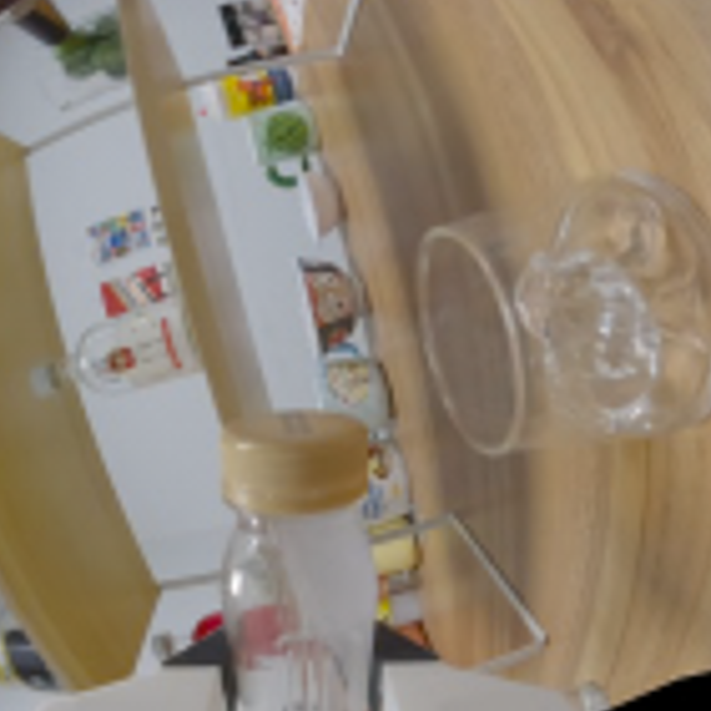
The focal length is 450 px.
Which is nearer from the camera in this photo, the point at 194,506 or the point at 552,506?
the point at 552,506

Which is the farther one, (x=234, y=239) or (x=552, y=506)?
(x=234, y=239)

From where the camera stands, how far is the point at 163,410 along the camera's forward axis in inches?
76.77

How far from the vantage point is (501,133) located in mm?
186

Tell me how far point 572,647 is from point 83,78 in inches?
17.62

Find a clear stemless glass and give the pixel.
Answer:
(592,310)

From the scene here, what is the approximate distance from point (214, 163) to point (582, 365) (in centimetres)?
208.5

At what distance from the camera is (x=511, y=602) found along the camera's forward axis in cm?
29.0

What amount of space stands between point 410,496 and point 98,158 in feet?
6.86

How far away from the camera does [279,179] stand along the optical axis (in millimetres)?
629

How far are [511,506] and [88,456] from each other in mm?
349

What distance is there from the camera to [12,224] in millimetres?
275

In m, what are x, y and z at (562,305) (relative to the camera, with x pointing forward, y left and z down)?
(0.090, -0.046, -0.012)

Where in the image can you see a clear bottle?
(300,577)

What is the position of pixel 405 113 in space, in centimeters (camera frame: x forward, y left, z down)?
(28.2, -4.2, -17.6)

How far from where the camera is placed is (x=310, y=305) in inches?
21.68

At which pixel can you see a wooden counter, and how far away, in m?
(557, 148), 0.151 m

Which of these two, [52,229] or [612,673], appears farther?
[52,229]

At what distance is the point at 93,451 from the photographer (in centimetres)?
33.9

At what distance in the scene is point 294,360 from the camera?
2031mm
